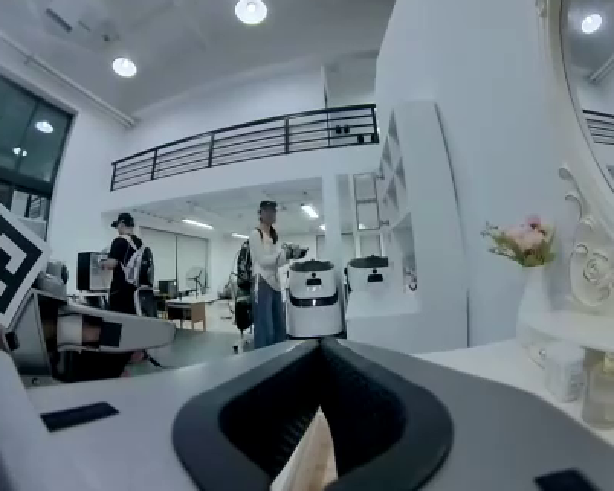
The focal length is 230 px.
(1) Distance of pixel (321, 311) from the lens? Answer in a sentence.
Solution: Pixel (321, 311) is at a depth of 7.9 feet.
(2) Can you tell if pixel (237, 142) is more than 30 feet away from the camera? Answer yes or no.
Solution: No.
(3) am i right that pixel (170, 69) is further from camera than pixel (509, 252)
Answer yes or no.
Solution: Yes.
